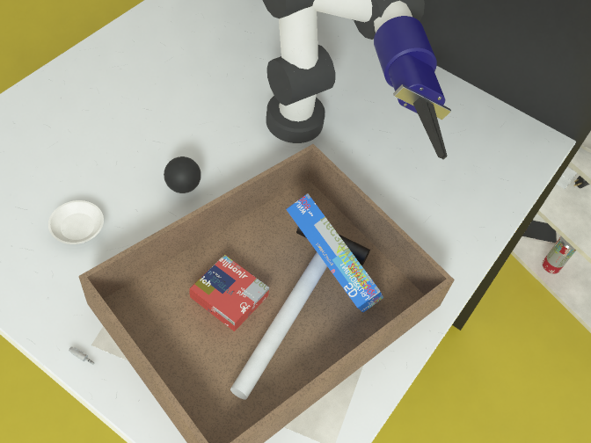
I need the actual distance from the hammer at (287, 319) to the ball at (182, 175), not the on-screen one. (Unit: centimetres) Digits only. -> 27.4
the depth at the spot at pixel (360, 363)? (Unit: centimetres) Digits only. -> 91.0
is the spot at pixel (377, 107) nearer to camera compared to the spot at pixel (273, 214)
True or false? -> False.
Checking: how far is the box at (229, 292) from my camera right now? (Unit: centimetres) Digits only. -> 94.5
